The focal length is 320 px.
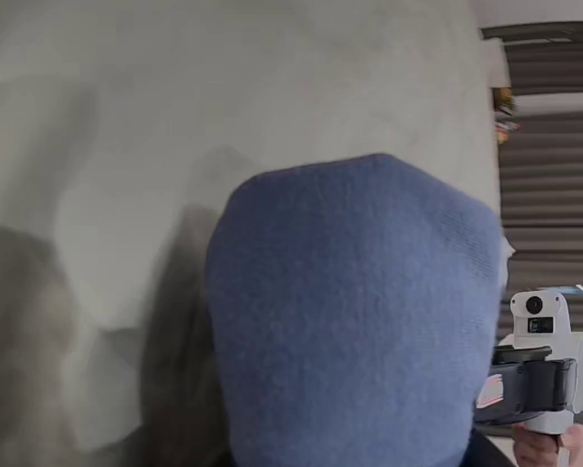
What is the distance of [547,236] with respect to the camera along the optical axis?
217.1 cm

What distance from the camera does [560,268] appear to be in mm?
2058

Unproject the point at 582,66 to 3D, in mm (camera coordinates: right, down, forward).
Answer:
(2790, -1864, 2014)

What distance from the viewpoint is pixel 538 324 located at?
0.200 m

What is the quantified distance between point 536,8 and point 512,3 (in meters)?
0.167

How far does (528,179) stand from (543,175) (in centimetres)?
15.5

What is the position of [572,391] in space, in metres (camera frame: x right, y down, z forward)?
(0.189, 0.109, 0.141)

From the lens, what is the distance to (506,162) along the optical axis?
8.247 ft

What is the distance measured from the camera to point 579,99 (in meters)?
2.023

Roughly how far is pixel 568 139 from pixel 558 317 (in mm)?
3190

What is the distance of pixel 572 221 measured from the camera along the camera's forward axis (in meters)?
2.038

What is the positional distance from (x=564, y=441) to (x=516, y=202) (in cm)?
289.3

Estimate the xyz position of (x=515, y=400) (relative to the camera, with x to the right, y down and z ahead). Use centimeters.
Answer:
(14.6, 11.3, 15.6)

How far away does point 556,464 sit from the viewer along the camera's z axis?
0.173 m

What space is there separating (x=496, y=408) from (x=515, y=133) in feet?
10.772

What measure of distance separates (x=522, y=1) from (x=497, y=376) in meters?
2.234

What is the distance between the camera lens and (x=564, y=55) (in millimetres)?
2147

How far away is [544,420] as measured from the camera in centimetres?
18.6
